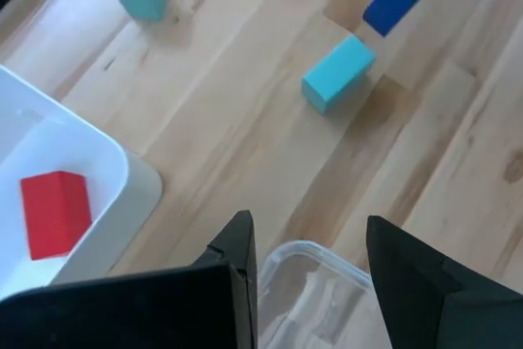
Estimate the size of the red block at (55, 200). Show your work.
Real span ≈ 6.2 cm
Opposite edges: (51, 171), (63, 255)
Span in pixels = √((63 - 51)² + (255 - 171)²) = 85 px
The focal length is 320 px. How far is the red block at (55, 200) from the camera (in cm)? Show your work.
Distance from the camera = focal length × real span / span in pixels = 320 × 6.2 / 85 = 23.3 cm
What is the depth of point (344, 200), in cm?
27.2
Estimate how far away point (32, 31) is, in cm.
27.4
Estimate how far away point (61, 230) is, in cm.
22.4
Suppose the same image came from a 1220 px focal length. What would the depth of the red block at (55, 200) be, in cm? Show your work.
Distance from the camera = focal length × real span / span in pixels = 1220 × 6.2 / 85 = 89.0 cm
